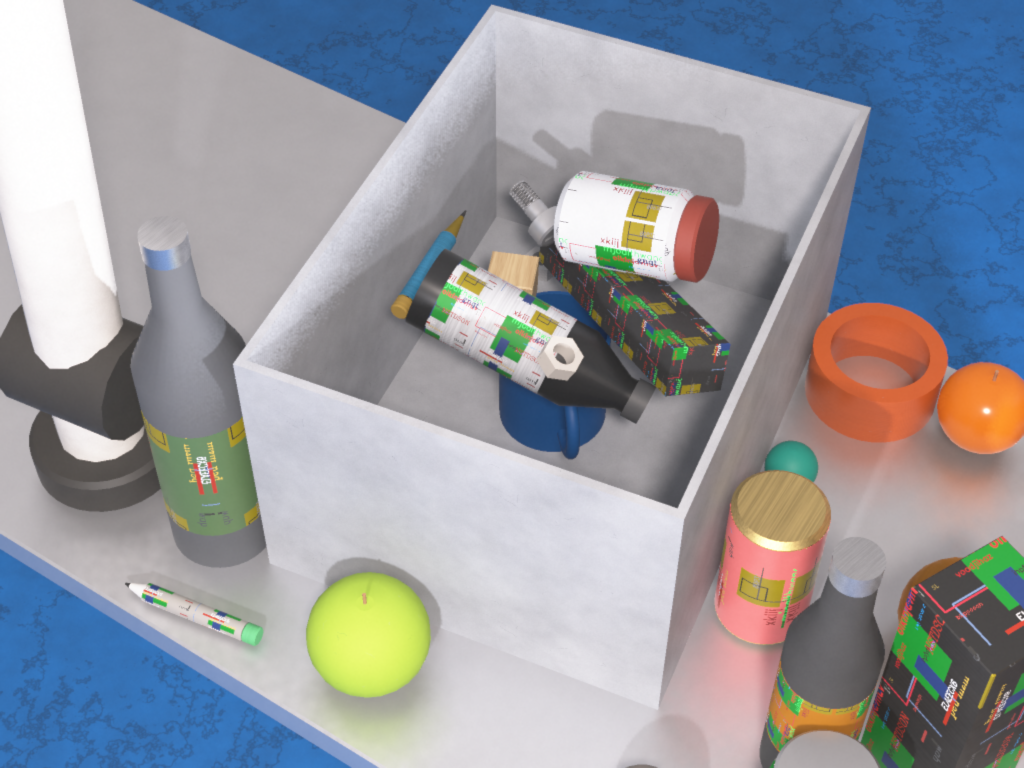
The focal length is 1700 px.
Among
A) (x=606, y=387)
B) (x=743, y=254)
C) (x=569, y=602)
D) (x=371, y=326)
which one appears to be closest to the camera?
(x=569, y=602)

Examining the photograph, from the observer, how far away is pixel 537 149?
138.7 centimetres

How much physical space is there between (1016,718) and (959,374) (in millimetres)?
322

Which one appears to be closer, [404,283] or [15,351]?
[15,351]

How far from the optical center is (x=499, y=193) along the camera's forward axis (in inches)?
56.81

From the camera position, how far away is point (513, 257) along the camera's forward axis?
1255mm

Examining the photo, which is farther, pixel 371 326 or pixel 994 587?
pixel 371 326

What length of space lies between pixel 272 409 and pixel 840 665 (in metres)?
0.387

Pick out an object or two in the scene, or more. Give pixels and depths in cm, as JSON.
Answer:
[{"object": "bottle", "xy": [194, 407], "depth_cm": 109.4}, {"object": "nut", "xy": [554, 365], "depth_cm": 114.4}]

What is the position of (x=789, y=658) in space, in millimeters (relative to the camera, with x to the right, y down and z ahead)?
(167, 165, 1024)

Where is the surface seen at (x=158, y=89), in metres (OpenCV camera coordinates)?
(-0.328, -0.273, 1.577)

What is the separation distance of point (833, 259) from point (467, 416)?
307 millimetres

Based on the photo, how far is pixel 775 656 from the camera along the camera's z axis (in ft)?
3.887

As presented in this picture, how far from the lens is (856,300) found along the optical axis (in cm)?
235.4

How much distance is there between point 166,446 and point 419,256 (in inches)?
10.95

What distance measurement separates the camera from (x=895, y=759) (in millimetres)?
1103

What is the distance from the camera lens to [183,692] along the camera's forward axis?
195.0cm

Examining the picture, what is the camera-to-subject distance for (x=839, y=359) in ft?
4.465
